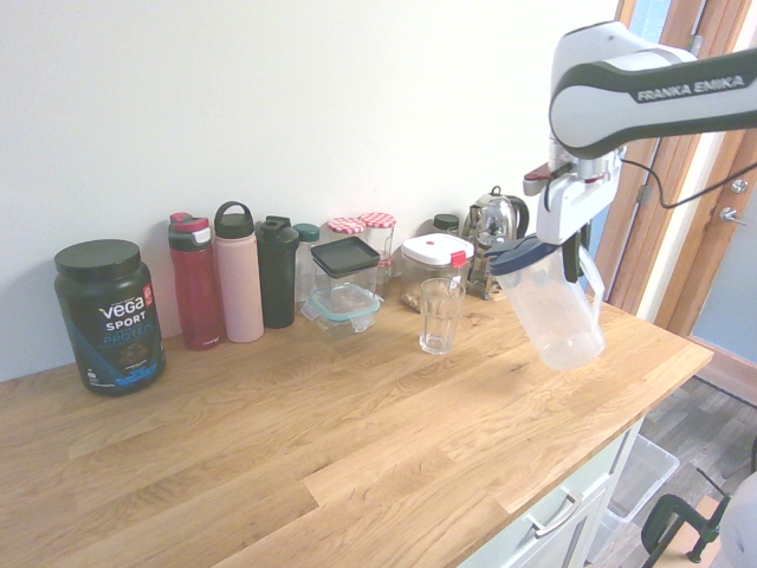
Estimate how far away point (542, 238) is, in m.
0.620
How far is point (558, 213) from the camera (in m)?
0.591
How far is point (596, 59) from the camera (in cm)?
54.0
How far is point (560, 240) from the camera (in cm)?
60.8
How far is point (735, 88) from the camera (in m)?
0.367
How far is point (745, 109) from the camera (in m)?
0.367
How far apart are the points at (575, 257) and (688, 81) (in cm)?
33.0
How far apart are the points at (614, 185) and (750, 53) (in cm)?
34.7
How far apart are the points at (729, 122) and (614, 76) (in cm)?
10.9
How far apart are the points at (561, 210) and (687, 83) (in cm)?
21.5
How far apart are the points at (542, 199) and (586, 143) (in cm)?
12.9
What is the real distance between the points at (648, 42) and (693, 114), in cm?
17.0
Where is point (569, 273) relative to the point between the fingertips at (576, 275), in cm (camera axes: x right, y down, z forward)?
-1.3, -0.2, -0.6
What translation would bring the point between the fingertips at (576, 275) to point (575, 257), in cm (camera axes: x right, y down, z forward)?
-1.6, -2.6, -3.2
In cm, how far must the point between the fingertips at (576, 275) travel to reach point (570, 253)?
4.9
